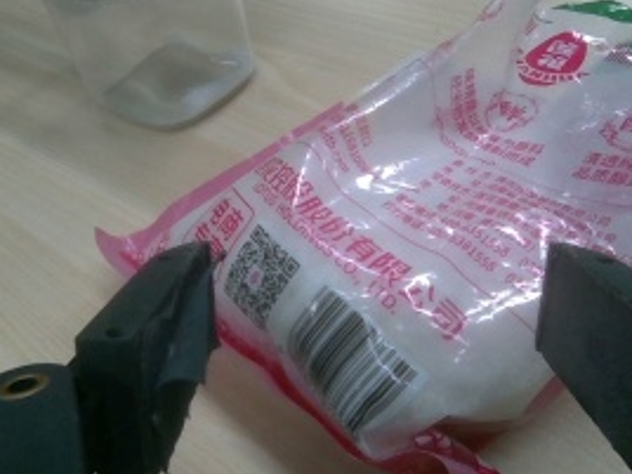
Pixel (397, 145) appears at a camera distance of 15.1 cm.
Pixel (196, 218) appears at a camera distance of 15.7 cm.
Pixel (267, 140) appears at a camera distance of 23.4 cm.
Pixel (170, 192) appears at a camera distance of 21.7 cm.
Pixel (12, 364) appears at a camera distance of 17.1 cm.
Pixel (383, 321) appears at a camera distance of 11.3 cm.
